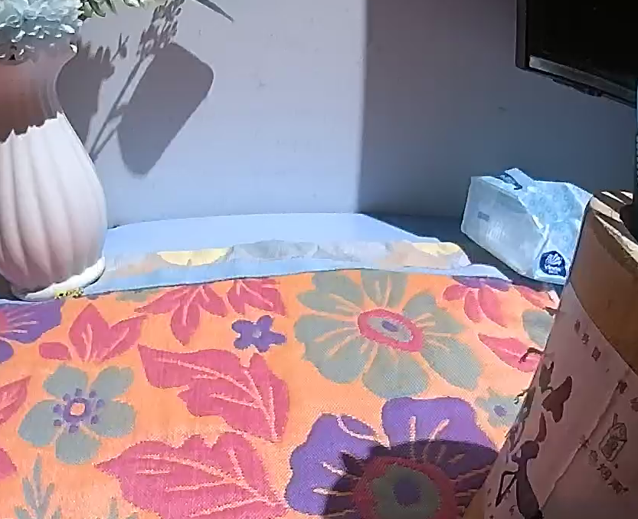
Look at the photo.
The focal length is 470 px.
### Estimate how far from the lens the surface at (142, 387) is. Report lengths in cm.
The camera is 20.5 centimetres from the surface at (142, 387).

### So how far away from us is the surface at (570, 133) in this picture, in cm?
It's 42.5 centimetres away.

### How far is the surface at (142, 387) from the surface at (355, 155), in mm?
approx 289 millimetres

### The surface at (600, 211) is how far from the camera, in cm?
It's about 9.0 centimetres away.

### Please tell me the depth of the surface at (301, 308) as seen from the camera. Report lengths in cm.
26.4 centimetres or so.

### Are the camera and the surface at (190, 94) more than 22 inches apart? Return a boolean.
False

